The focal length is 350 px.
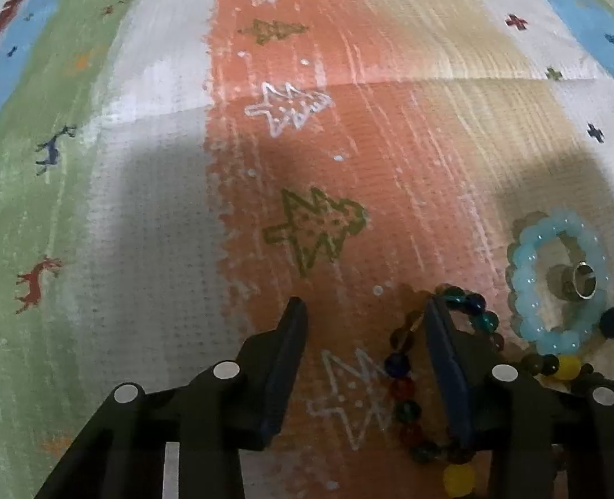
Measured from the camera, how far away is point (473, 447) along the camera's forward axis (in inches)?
2.45

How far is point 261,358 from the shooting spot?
8.9 centimetres

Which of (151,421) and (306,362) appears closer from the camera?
(151,421)

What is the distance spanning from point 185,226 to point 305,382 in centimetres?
8.1

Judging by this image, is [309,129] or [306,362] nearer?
[306,362]

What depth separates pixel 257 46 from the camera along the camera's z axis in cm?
18.3

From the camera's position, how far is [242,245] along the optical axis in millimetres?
142

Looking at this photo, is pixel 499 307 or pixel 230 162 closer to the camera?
pixel 499 307

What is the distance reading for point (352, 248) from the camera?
0.14m

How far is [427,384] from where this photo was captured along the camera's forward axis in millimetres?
121

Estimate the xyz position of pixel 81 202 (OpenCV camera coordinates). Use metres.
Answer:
(-0.116, -0.020, 0.149)

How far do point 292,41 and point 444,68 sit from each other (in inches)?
3.77

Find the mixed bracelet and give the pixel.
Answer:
(415, 392)

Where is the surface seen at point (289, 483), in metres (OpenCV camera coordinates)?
(-0.010, 0.086, 0.107)

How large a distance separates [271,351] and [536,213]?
0.14 meters

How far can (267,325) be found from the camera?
130 mm

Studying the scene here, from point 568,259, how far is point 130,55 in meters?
0.29

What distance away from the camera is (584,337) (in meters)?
0.12
